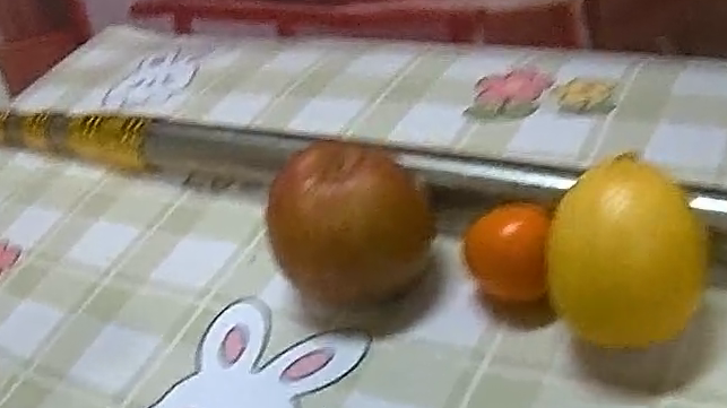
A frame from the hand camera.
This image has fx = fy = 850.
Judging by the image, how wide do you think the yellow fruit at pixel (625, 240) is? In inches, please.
2.1
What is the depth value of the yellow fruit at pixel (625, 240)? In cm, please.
27.3
